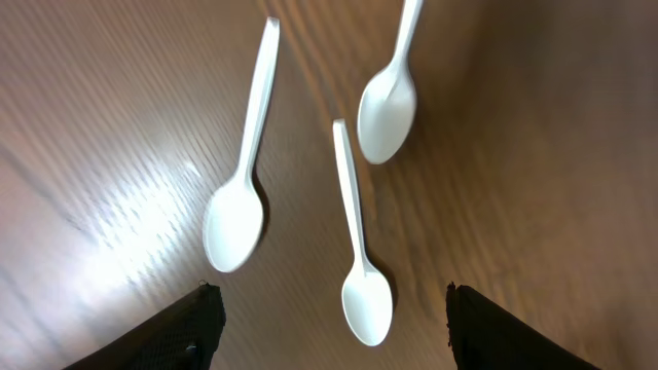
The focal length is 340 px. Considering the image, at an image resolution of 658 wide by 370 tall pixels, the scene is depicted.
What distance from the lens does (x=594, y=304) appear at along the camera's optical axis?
28.6 centimetres

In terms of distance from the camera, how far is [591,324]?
290 millimetres

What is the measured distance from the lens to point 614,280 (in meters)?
0.28

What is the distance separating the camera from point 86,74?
21.1 centimetres

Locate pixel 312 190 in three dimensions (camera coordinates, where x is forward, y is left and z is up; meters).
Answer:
(0.240, 0.014, -0.004)

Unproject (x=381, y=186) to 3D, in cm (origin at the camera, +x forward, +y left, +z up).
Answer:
(24.5, -3.7, -0.1)

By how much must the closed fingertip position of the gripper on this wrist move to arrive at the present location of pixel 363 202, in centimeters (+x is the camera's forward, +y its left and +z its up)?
(15.0, -2.4, 2.1)

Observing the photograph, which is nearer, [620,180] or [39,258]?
[39,258]

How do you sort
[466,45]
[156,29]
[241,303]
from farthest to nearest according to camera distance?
[241,303]
[466,45]
[156,29]

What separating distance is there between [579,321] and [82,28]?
0.44 m

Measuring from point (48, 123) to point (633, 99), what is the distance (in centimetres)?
41.4

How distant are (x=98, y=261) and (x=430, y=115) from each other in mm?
259

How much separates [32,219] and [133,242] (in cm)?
6.7

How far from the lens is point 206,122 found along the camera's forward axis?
0.22 metres

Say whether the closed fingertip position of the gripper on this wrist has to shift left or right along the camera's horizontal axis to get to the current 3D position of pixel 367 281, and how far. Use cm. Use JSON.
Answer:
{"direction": "right", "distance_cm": 2.8}

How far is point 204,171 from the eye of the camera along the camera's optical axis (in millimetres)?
231

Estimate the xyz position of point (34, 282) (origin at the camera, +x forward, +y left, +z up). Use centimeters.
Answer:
(23.6, 21.3, -6.9)

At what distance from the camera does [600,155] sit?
256 mm

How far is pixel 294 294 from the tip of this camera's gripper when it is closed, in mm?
172

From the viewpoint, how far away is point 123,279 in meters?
0.24

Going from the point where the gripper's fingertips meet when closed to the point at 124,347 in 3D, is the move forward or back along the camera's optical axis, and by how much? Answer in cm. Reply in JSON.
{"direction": "back", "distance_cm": 3.6}

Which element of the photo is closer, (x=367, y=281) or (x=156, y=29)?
(x=156, y=29)

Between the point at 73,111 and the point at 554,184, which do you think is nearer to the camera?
the point at 73,111

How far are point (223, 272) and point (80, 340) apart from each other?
121mm

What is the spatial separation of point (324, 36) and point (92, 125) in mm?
164

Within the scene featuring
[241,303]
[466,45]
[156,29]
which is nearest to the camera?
[156,29]

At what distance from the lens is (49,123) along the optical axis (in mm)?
215
